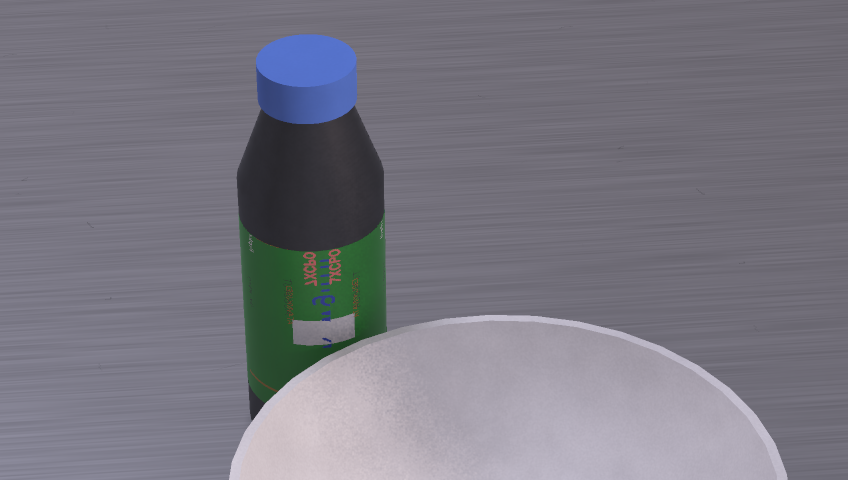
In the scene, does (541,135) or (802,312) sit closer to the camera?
(802,312)

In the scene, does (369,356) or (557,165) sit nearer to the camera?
(369,356)

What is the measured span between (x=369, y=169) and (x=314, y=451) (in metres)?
0.09

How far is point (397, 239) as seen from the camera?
0.94 metres

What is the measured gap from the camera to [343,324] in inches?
32.02

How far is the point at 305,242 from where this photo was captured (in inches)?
31.21

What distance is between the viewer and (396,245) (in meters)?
0.93

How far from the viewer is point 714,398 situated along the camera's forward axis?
0.80 meters

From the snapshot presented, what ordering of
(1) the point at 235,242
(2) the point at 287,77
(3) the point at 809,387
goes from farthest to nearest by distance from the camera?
(1) the point at 235,242, (3) the point at 809,387, (2) the point at 287,77

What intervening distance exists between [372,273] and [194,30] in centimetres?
27.2

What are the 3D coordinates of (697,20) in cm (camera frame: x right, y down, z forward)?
(11.0, -8.9, 105.9)

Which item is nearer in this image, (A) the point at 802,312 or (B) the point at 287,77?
(B) the point at 287,77

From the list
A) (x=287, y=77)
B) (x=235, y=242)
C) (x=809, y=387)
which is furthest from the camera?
(x=235, y=242)

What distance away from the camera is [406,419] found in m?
0.82

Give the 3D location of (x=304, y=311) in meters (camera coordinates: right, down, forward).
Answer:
(-0.037, 0.022, 0.808)

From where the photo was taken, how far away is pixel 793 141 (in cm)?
98.7

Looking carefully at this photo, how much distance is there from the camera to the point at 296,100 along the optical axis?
77.2 centimetres

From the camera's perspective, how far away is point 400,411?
818 mm

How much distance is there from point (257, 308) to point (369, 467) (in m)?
0.06

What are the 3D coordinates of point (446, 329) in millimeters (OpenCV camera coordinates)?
(7, 28, 821)

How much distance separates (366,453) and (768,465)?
4.97 inches

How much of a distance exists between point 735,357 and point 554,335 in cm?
8.7

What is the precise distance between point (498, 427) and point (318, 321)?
2.63 inches
